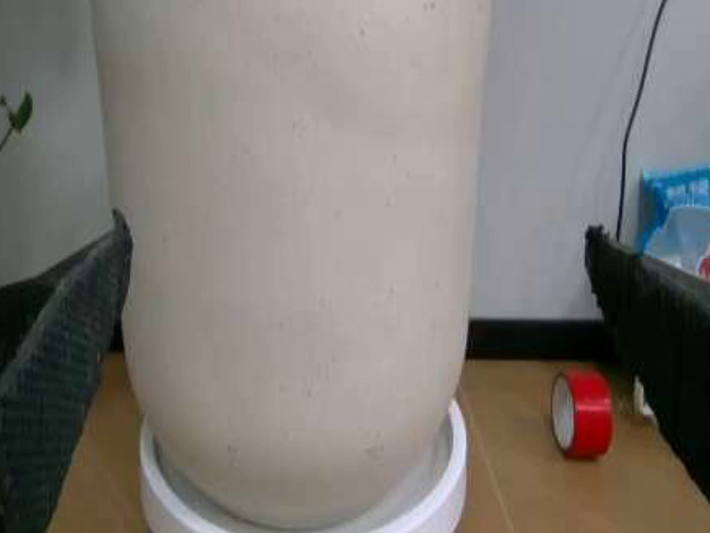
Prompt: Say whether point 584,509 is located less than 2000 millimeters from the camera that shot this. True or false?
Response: True

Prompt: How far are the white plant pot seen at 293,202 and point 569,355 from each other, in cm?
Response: 79.2 centimeters

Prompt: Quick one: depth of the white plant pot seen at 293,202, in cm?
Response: 40.9 centimeters

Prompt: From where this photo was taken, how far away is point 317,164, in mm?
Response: 405 millimeters

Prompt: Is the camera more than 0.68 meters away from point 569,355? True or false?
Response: True

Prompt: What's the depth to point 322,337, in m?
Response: 0.439 meters

